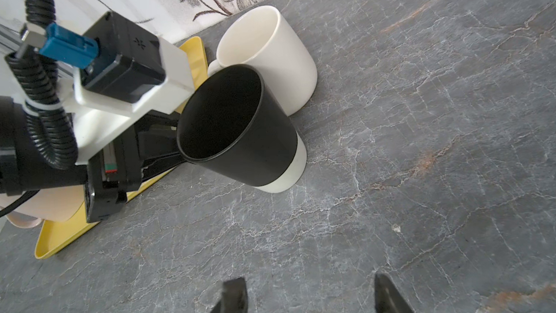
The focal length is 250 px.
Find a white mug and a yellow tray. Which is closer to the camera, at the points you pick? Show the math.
White mug: at (292, 75), depth ≈ 26.5 cm
Yellow tray: at (58, 234), depth ≈ 42.2 cm
Compare the depths: 26.5 < 42.2
Closer: white mug
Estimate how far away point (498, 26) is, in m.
0.24
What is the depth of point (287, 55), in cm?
25.2
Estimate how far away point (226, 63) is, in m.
0.27
